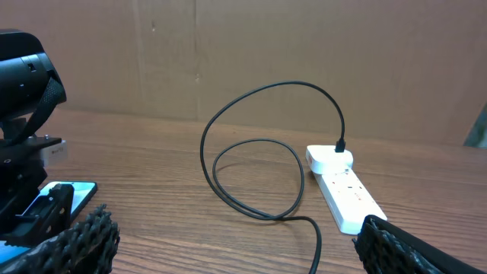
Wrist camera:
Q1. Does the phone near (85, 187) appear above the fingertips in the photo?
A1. Yes.

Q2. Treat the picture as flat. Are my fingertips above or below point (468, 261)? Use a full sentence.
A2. The fingertips appear above point (468, 261) in the picture.

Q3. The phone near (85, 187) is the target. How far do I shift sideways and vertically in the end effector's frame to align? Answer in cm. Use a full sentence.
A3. To line the gripper up with the phone near (85, 187) in its own frame, it should move 23.7 centimetres left and 15.4 centimetres down.

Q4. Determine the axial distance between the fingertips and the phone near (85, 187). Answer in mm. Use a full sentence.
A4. Ignoring sideways offset, the phone near (85, 187) is ahead of the fingertips along the tool axis by 231 millimetres.

